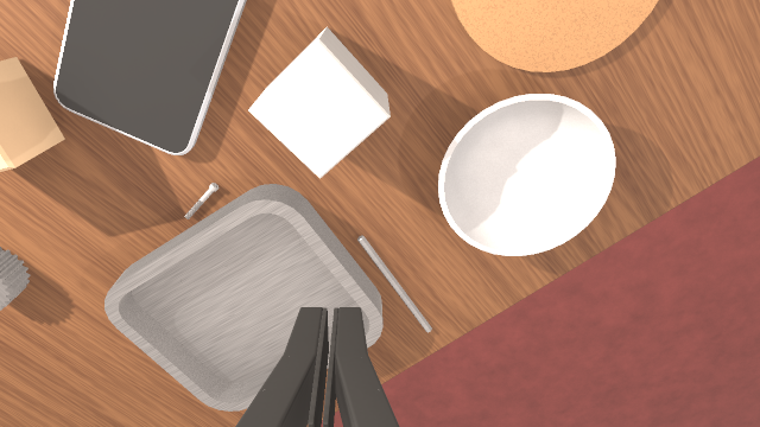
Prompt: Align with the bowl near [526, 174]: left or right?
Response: right

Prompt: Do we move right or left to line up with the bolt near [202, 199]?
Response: left

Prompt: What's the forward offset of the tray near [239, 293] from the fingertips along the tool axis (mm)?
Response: 129 millimeters

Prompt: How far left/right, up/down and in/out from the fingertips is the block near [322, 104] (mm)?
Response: left 8 millimeters; up 42 millimeters; forward 91 millimeters

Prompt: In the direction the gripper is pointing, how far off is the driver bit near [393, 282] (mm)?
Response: 128 millimeters

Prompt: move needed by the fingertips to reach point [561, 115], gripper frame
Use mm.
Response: right 105 millimeters; up 28 millimeters; forward 121 millimeters

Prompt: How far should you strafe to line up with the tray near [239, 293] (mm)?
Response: left 68 millimeters

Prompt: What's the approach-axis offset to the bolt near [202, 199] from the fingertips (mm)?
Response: 129 millimeters

